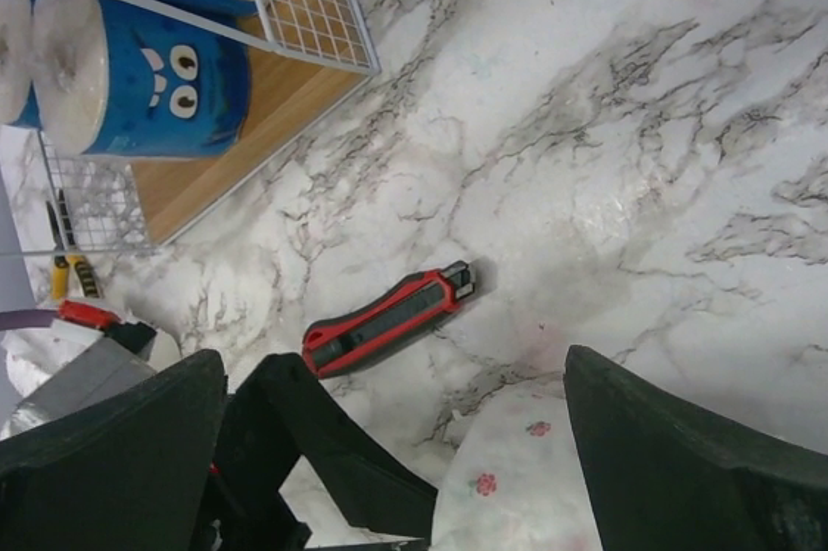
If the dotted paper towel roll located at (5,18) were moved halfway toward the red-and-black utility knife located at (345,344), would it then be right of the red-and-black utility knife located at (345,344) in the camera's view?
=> No
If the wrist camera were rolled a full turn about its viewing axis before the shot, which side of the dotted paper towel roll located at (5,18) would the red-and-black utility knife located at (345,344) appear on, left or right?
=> Right
